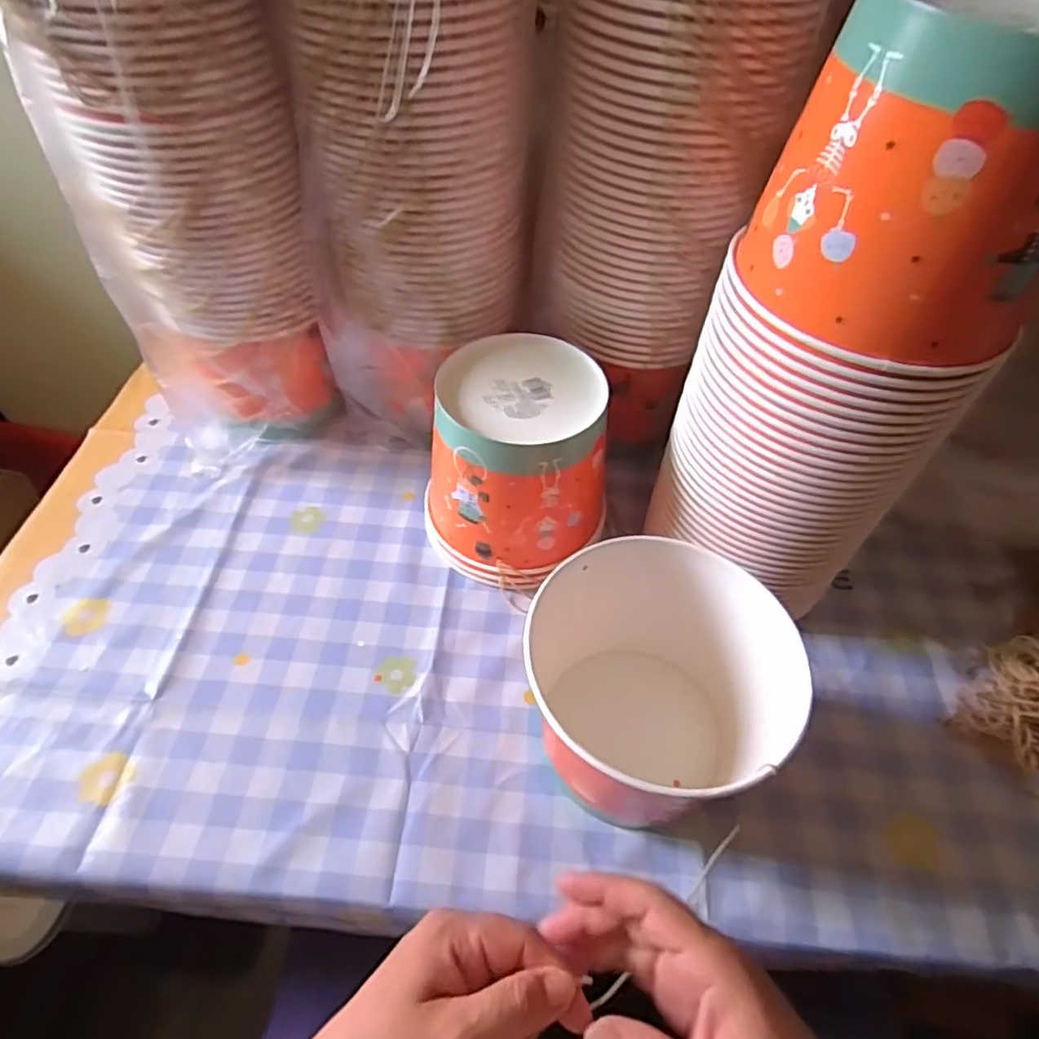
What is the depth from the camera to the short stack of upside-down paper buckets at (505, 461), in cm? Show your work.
Edges: (515, 333), (515, 589)
Real size across the view ≈ 21.8 cm
Apparent size = 589 - 333 = 256 px
Focal length ≈ 620 px
Depth = focal length * real size / apparent size = 620 * 21.8 / 256 = 52.8 cm
